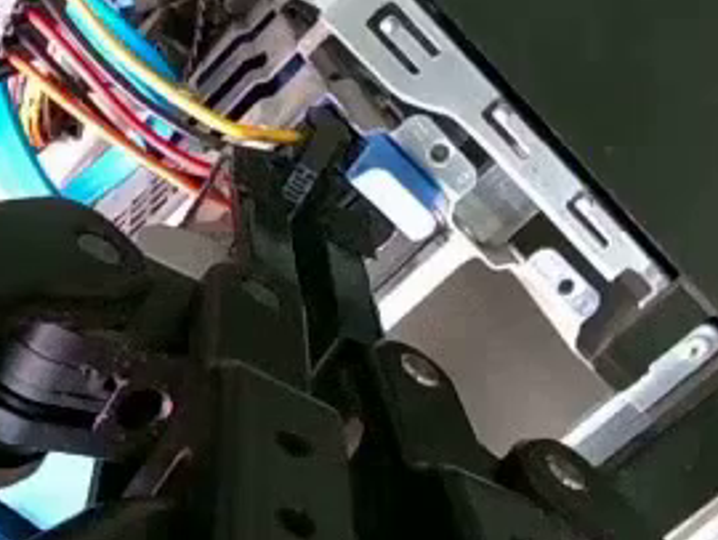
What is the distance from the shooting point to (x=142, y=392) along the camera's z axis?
0.348 ft

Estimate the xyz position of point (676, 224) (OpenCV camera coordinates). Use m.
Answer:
(0.052, -0.007, 0.182)

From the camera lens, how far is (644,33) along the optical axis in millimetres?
168

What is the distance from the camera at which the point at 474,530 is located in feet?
0.311

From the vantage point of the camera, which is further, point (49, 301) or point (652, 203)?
point (652, 203)

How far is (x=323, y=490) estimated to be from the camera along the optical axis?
87 millimetres

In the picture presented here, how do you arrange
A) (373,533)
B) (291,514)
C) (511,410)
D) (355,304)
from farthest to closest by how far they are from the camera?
1. (511,410)
2. (355,304)
3. (373,533)
4. (291,514)

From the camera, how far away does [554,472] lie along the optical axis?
0.123 meters

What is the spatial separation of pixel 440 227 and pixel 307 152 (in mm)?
43

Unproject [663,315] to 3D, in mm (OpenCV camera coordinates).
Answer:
(53, 8, 193)

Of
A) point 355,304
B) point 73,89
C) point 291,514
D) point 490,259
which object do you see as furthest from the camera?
point 490,259

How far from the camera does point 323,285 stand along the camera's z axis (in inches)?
5.75

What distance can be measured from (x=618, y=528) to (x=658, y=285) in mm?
83

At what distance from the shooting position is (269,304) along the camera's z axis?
4.76 inches

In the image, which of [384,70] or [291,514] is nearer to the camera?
[291,514]

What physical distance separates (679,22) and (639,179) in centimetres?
2.5

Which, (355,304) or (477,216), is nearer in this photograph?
(355,304)

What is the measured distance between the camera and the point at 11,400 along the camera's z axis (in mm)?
103

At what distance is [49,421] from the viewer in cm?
10.5

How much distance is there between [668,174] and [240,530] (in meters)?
0.122

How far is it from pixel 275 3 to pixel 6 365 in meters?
0.189

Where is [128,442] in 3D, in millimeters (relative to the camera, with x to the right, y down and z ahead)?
(-24, 18, 108)
